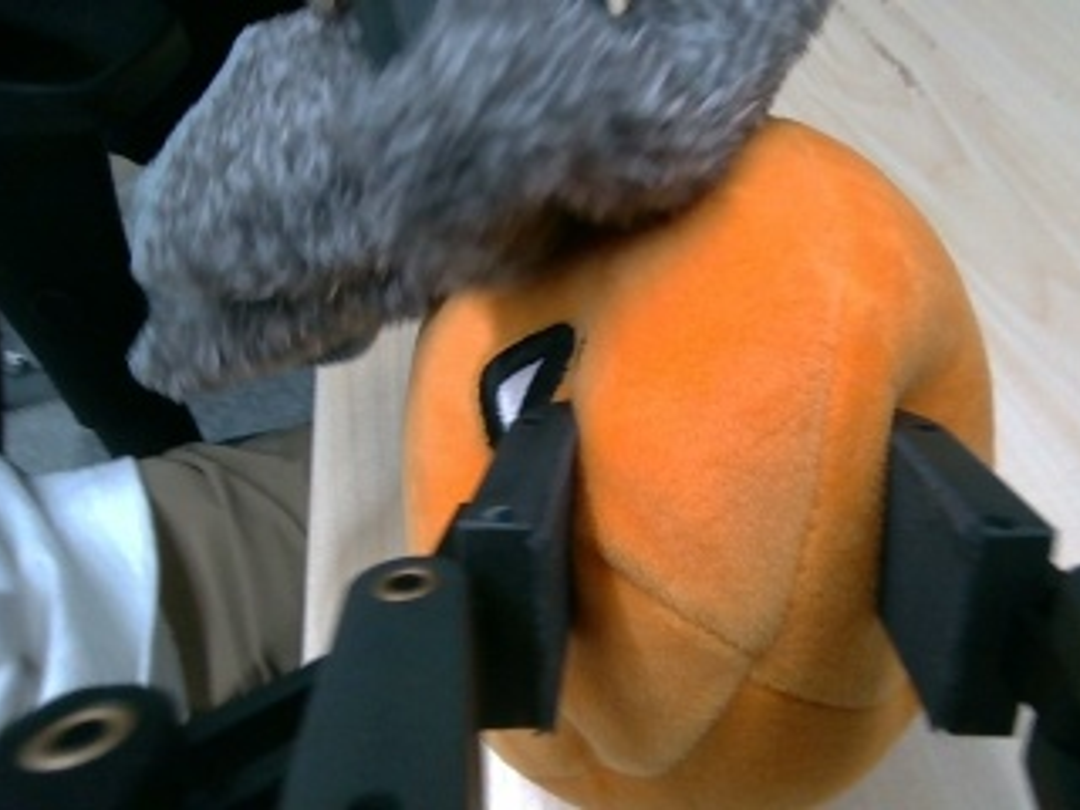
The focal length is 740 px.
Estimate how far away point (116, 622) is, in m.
0.258
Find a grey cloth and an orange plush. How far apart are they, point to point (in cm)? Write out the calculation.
Grey cloth: at (356, 190), depth ~ 11.5 cm
Orange plush: at (771, 318), depth ~ 10.0 cm
Gap in the image plane ~ 6.7 cm
Depth gap = 11.5 - 10.0 = 1.5 cm
Total distance = sqrt(gap in the image plane**2 + depth gap**2) = sqrt(6.7**2 + 1.5**2) = 6.9 cm
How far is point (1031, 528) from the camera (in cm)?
6.9
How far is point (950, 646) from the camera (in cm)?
7.2
